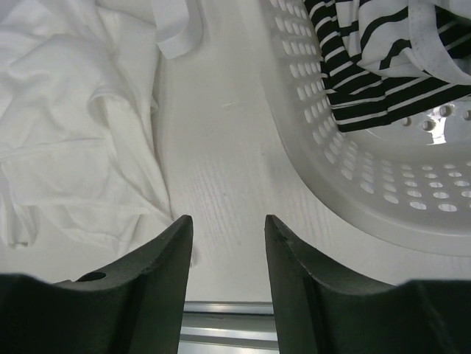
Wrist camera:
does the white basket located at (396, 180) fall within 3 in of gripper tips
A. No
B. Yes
A
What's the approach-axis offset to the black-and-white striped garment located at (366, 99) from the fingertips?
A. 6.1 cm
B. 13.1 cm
A
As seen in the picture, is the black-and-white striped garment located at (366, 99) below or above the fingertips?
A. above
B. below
A
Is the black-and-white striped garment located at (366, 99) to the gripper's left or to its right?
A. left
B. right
B
